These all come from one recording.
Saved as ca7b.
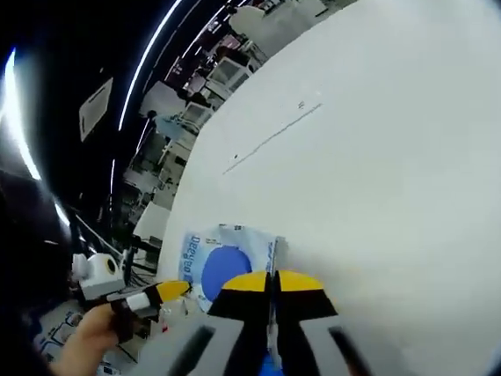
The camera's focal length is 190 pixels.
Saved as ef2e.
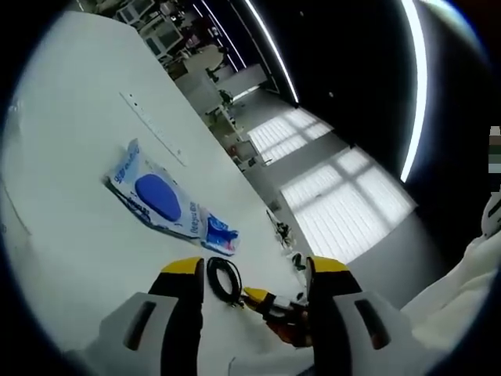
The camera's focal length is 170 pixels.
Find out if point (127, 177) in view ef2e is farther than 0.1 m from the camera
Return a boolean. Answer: True
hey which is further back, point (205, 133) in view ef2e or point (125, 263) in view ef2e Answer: Point (205, 133) in view ef2e.
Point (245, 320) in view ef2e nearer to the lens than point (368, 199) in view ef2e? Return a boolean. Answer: True
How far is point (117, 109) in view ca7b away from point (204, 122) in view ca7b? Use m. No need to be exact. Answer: 3.0 m.
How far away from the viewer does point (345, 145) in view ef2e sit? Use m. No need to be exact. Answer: 2.9 m.
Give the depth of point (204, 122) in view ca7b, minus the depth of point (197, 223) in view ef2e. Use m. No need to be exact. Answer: 2.6 m.
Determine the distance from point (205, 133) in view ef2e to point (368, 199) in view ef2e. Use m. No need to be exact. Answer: 2.4 m.
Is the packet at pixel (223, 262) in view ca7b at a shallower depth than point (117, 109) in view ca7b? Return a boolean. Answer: True
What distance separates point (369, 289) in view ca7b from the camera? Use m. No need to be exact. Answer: 0.1 m.
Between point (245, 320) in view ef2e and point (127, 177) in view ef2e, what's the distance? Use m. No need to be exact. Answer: 0.4 m.
